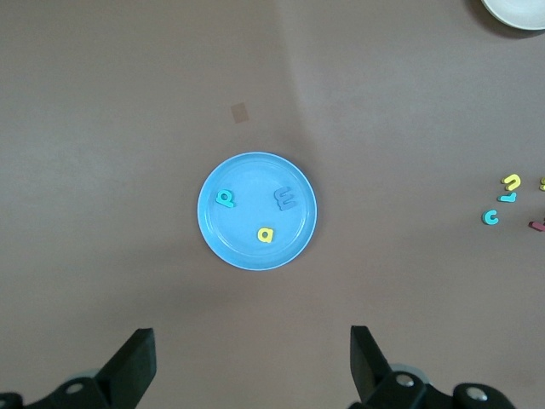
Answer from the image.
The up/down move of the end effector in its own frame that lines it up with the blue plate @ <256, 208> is 2.7 cm up.
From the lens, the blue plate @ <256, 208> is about 56.6 cm away.
